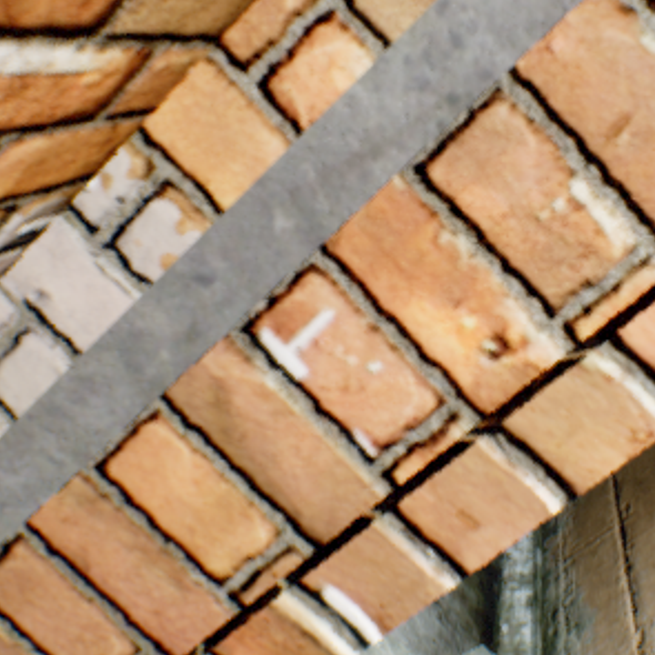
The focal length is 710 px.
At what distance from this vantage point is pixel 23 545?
2.45 feet

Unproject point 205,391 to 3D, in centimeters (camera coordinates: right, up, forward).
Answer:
(-9, -5, 63)

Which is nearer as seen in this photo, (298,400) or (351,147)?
(351,147)

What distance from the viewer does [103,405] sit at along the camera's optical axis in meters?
0.61

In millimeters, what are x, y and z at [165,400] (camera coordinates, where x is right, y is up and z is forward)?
(-128, -56, 648)

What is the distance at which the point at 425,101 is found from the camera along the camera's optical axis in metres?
0.45

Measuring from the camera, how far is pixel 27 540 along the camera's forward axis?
29.3 inches

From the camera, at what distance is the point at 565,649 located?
2.70 m

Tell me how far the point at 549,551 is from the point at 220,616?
2.88m

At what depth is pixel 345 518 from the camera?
0.64 metres

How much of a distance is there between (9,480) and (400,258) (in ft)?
1.22

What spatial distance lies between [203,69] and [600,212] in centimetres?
30

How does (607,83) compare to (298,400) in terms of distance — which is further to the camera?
(298,400)

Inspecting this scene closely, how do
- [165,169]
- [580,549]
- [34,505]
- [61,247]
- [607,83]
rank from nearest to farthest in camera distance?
[607,83], [165,169], [61,247], [34,505], [580,549]

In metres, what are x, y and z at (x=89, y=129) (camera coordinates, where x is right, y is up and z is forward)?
(-0.15, 0.13, 0.48)

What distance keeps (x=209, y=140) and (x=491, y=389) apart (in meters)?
0.29

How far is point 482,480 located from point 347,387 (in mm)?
130

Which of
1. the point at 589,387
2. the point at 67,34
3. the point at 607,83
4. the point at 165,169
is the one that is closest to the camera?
the point at 67,34

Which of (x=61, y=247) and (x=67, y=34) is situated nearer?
(x=67, y=34)

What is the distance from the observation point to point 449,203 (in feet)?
1.68

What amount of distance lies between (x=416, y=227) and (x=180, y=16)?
0.22m

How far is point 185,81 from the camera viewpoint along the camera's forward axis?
20.4 inches

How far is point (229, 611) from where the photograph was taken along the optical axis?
71 centimetres
